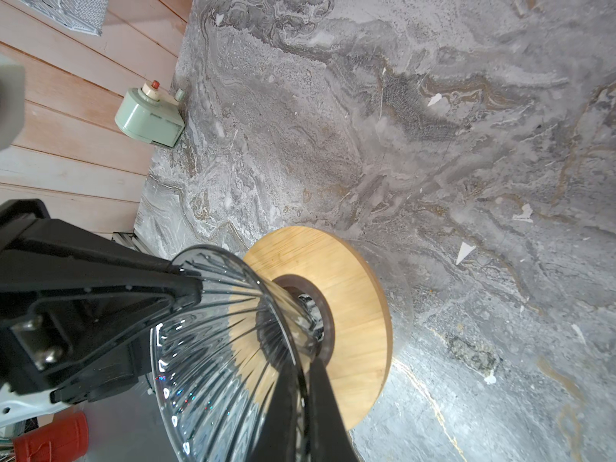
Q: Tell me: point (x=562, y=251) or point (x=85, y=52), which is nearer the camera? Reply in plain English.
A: Between point (x=85, y=52) and point (x=562, y=251), the nearer to the camera turns out to be point (x=562, y=251).
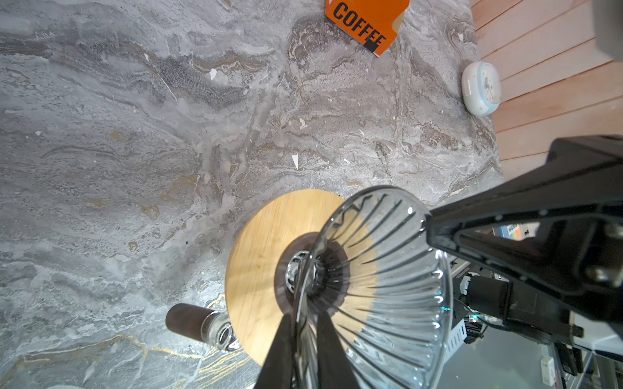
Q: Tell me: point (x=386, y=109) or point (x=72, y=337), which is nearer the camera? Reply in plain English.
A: Between point (x=72, y=337) and point (x=386, y=109), the nearer to the camera turns out to be point (x=72, y=337).
